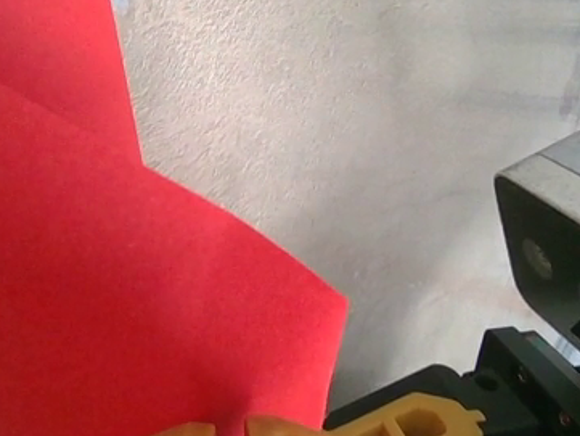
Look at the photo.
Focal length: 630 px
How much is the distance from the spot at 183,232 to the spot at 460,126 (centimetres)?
18.0 centimetres

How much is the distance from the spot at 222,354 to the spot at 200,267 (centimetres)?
1.4 centimetres

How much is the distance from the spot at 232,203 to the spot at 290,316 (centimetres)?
3.9 centimetres

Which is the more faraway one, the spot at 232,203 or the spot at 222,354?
the spot at 232,203

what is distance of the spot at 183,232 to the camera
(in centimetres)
8.3 centimetres

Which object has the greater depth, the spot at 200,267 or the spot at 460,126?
the spot at 460,126

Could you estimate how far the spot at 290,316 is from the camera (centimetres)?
9.7 centimetres

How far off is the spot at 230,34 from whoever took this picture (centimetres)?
11.7 centimetres

